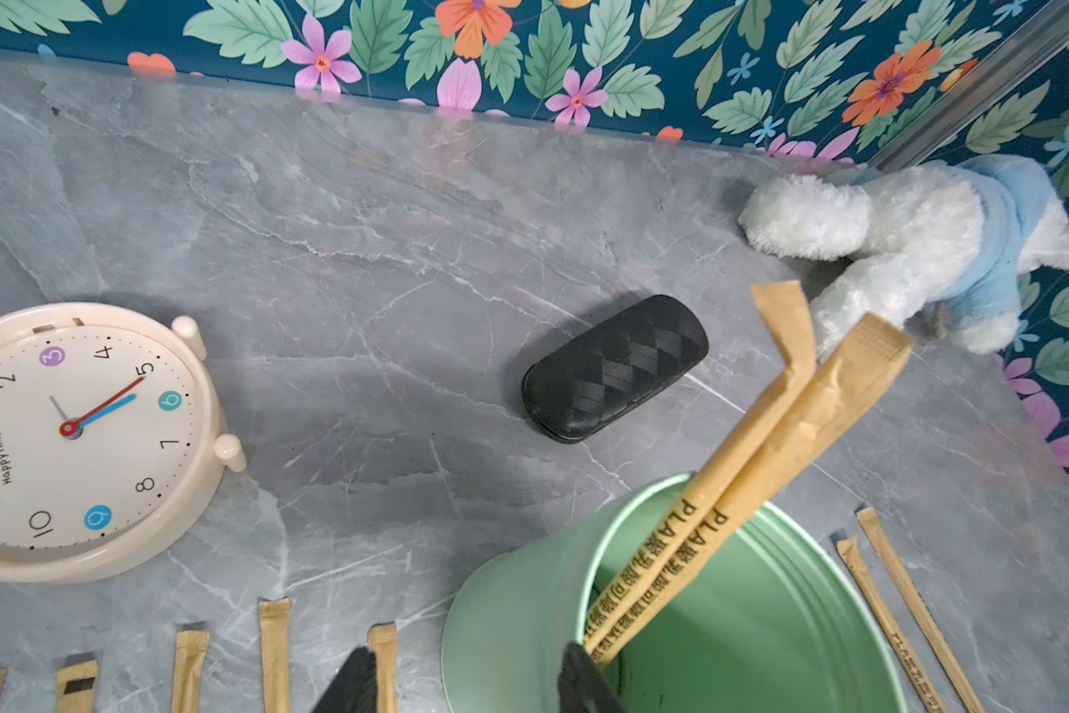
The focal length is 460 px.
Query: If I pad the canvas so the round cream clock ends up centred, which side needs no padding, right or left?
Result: right
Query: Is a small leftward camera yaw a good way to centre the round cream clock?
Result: yes
